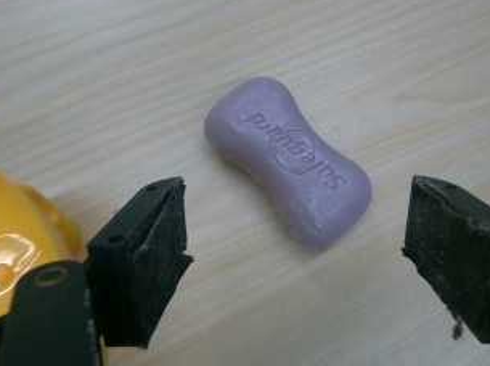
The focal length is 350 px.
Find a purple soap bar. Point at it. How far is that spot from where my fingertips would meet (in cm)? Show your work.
Where the fingertips would meet: at (299, 196), depth ≈ 11.4 cm
Purple soap bar: at (315, 185), depth ≈ 16.7 cm
Forward = object depth - fingertip depth = 16.7 - 11.4 = 5.3 cm
Right of the fingertips ≈ 1.2 cm
Down from the fingertips ≈ -0.2 cm
Total distance = √(forward² + right² + down²) = √(5.3² + 1.2² + (-0.2)²) = 5.4 cm
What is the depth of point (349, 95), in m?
0.21
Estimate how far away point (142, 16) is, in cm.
20.7
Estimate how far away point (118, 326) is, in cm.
6.9
